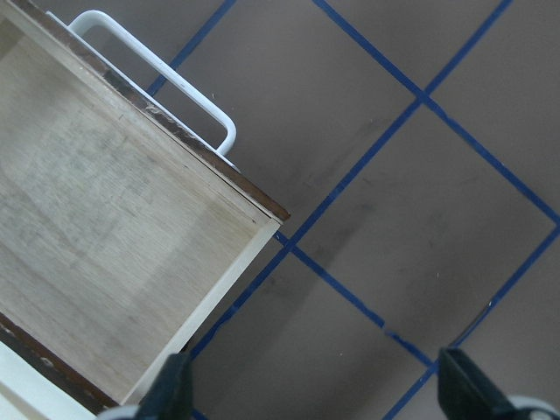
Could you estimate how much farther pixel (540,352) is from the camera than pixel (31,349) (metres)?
0.219m.
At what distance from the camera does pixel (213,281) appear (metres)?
0.377m.
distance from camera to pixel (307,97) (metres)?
0.479m.
